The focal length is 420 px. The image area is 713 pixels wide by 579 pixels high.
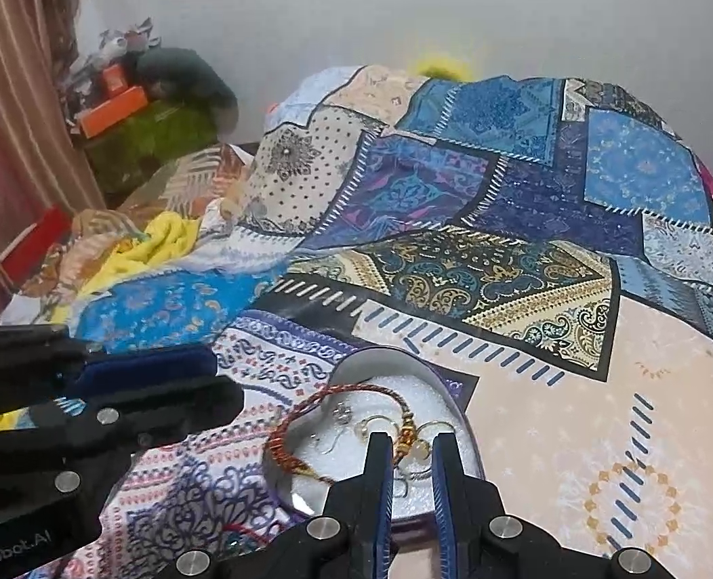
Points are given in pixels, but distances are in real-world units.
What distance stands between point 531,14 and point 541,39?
0.09 meters

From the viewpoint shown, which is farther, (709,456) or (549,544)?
(709,456)

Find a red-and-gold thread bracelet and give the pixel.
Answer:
(310, 421)

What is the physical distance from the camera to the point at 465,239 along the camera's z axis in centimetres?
32.0

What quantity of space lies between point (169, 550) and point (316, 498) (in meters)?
0.09

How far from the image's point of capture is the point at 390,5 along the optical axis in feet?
3.86

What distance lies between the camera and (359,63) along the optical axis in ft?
4.50

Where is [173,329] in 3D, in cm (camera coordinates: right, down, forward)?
(-14.9, 2.9, 31.8)

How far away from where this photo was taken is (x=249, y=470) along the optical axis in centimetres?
20.4

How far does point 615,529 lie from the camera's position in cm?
14.6

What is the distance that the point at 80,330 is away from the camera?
0.35 m

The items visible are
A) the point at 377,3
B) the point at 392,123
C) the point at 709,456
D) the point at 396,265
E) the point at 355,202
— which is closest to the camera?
the point at 709,456

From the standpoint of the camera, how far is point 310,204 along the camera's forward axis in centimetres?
57.9

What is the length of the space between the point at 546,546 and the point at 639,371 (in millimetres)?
203

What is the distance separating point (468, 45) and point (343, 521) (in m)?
1.44

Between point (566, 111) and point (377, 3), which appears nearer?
point (566, 111)

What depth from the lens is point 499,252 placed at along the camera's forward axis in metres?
0.30

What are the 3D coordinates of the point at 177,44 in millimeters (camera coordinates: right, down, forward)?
(-842, -1142, 1559)
